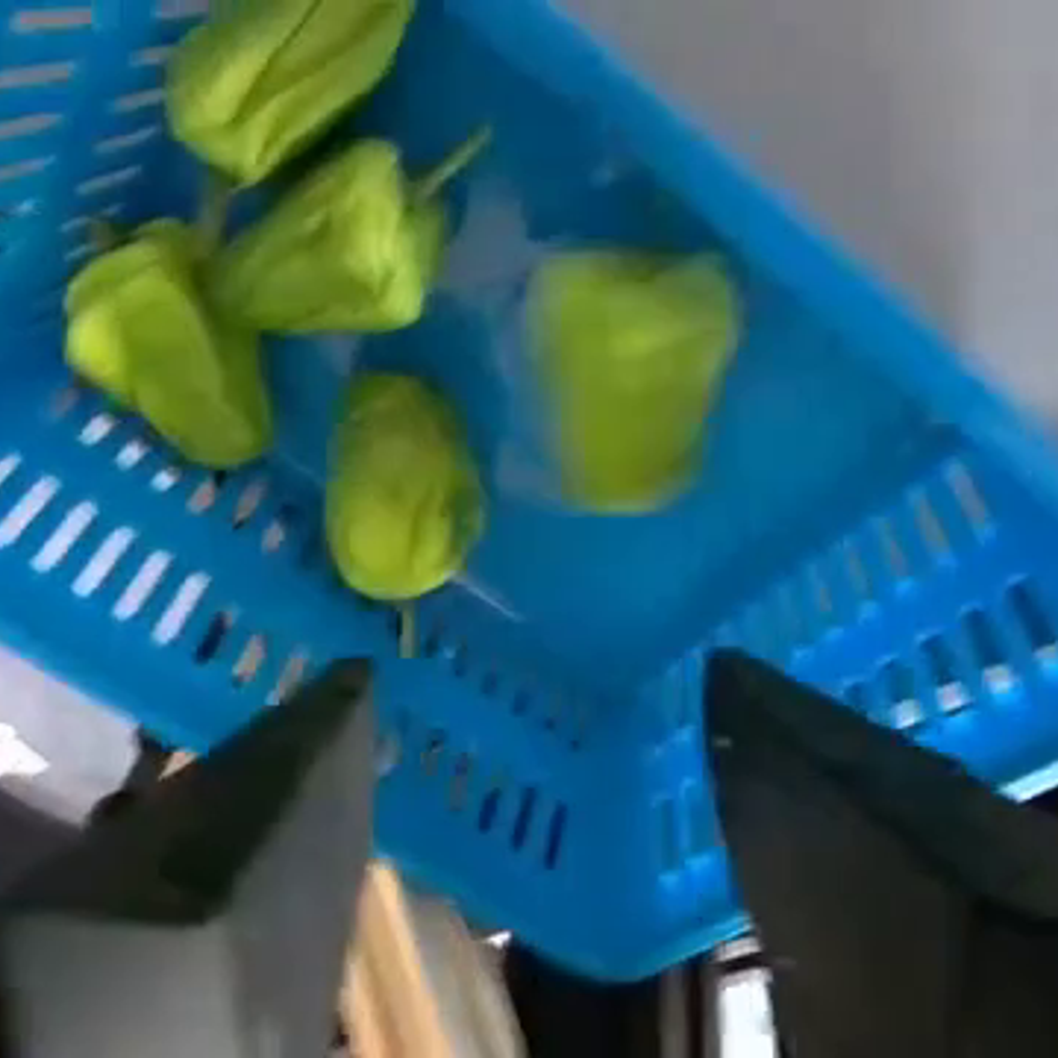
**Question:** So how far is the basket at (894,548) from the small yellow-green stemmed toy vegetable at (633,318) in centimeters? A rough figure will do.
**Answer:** approximately 6 cm

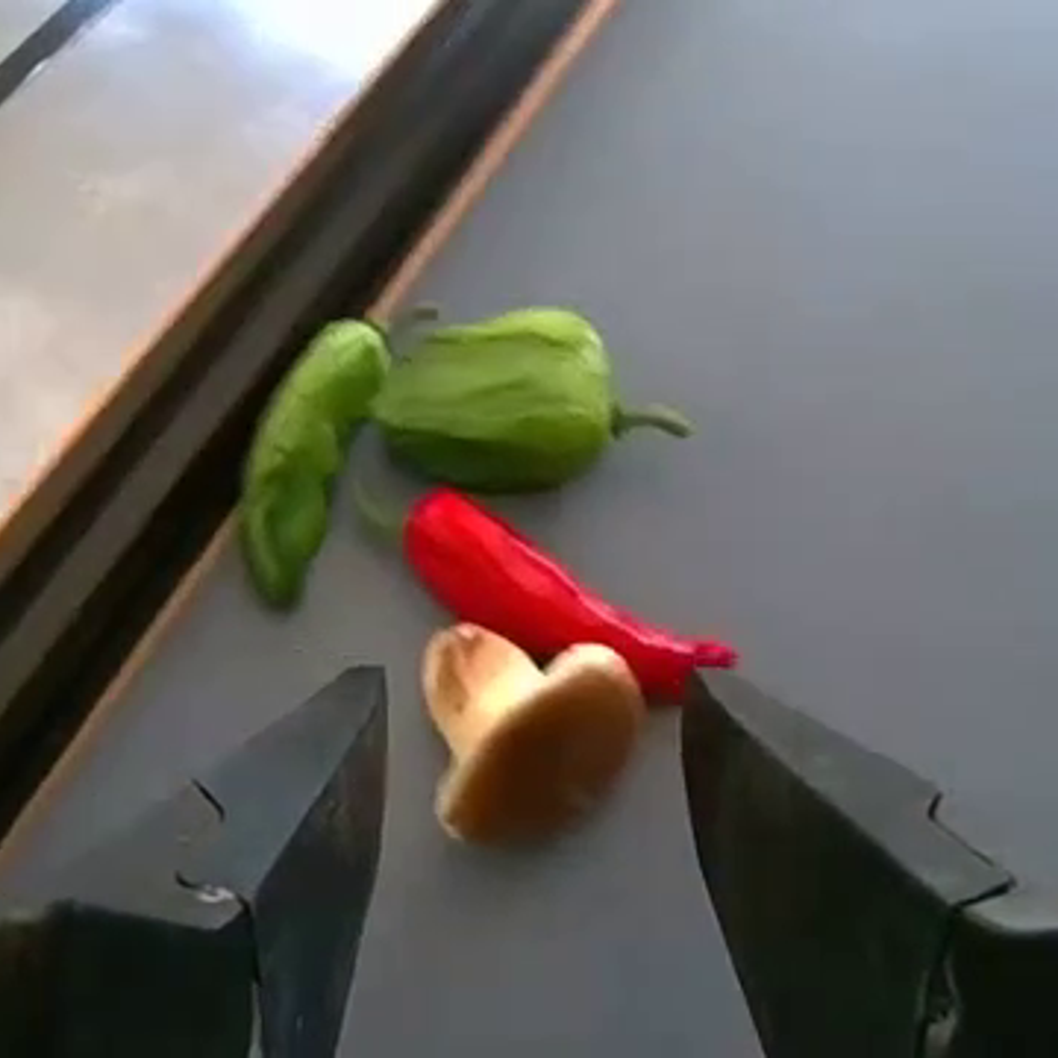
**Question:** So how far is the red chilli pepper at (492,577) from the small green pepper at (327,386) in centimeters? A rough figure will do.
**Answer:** approximately 4 cm

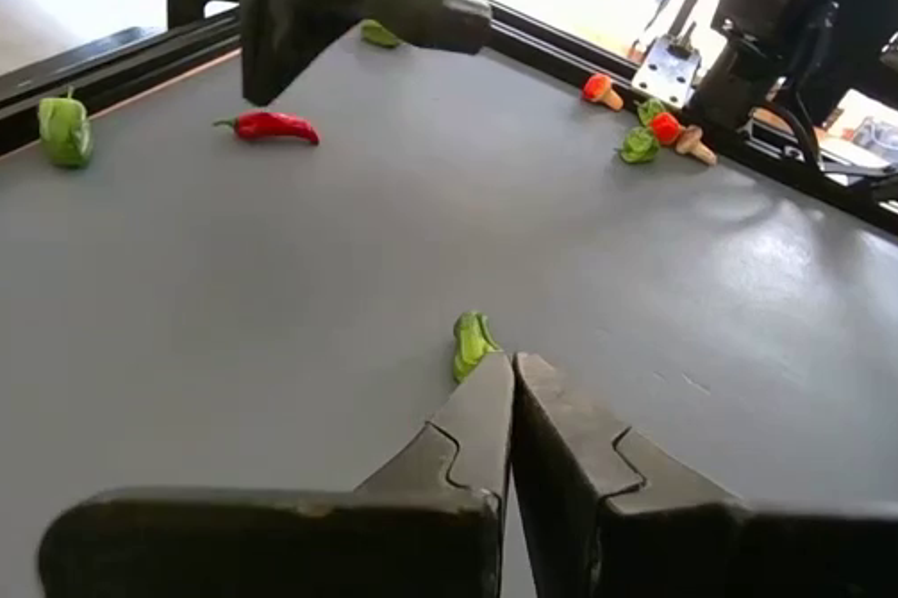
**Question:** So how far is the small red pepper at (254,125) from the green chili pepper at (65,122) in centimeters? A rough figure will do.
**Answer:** approximately 10 cm

